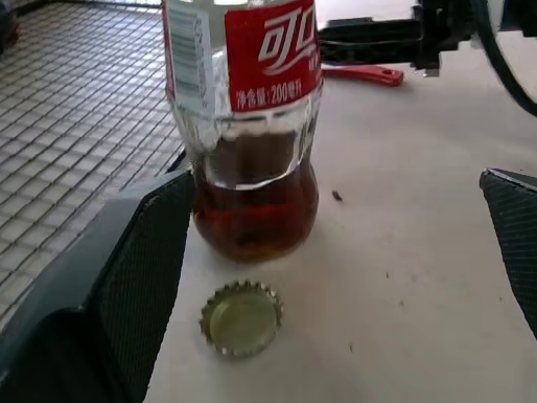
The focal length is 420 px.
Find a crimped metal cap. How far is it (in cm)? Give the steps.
Position in the image: (241, 316)
Opposite edges: (215, 348), (269, 287)
Size in pixels = sqrt((269 - 215)^2 + (348 - 287)^2) = 81 px
True size: about 3.0 cm
Depth = focal length * true size / size in pixels = 420 * 3.0 / 81 = 15.6 cm
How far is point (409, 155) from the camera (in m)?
0.236
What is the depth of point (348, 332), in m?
0.153
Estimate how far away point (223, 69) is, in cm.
13.2
